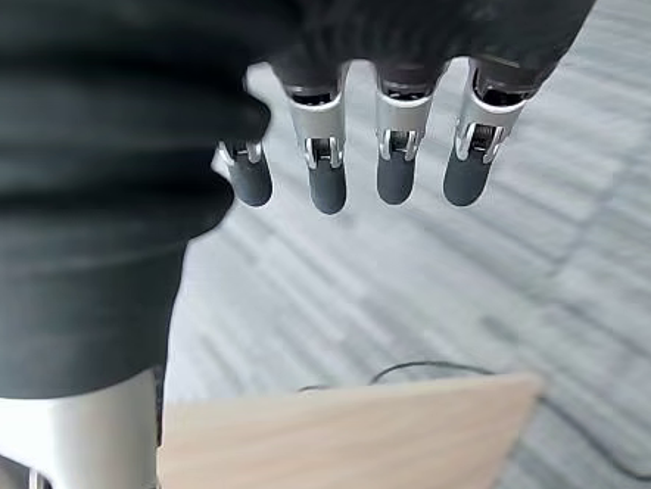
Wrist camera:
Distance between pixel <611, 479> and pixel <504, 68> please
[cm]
65.0 cm
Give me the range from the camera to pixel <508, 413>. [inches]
21.0 in
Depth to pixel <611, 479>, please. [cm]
56.2 cm
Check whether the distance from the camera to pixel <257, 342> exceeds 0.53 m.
yes
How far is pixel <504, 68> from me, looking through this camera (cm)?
10.4 cm
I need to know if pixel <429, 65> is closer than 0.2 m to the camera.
yes
